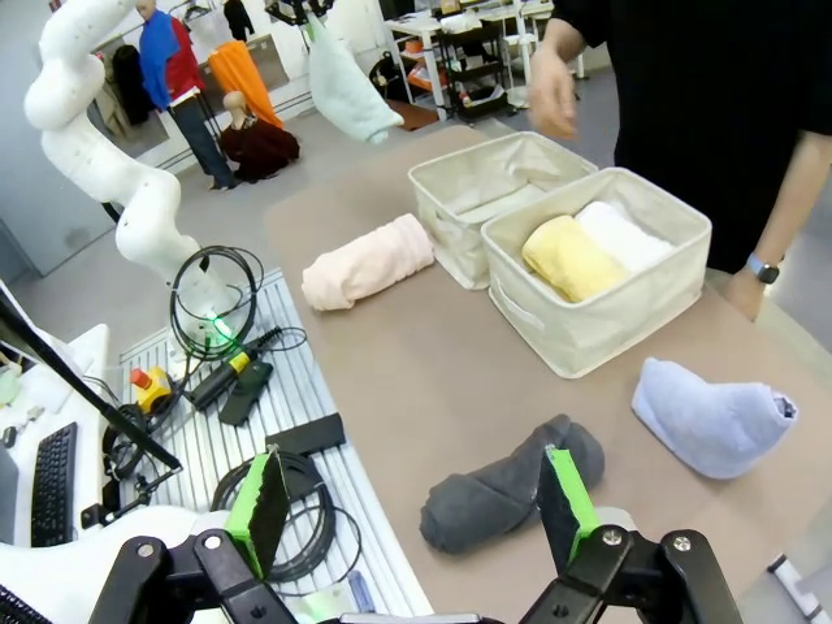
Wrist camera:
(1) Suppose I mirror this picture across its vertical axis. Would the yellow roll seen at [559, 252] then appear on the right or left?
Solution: left
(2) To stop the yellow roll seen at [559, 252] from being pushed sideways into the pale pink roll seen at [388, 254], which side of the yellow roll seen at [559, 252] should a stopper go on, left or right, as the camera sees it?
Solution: left
